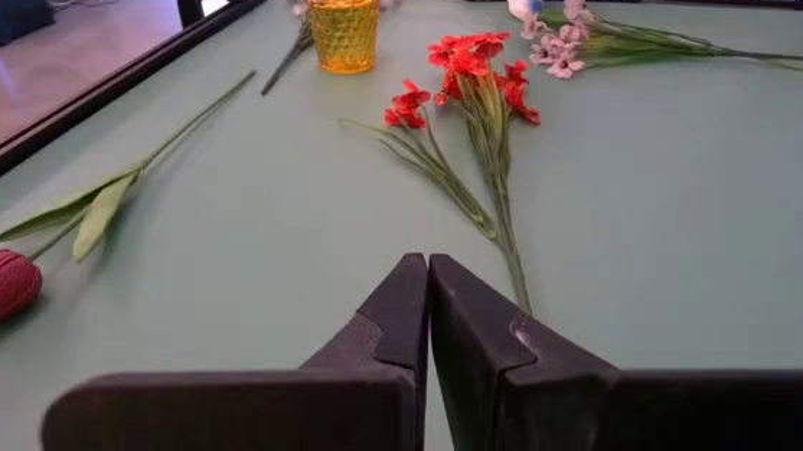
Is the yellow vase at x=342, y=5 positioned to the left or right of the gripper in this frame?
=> left
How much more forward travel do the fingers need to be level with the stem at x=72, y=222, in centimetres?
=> approx. 17.7 centimetres
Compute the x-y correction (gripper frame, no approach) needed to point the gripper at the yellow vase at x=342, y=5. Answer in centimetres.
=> 5.2 centimetres to the left, 7.5 centimetres up
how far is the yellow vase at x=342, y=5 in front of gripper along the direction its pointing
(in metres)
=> approx. 0.388 metres
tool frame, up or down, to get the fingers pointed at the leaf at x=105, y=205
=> down
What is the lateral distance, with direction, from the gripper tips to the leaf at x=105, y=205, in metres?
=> 0.195 metres to the left
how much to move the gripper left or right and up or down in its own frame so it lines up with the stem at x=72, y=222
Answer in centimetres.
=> 21.1 centimetres to the left, 6.2 centimetres down
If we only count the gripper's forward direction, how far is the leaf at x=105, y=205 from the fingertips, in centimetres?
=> approx. 18.9 centimetres
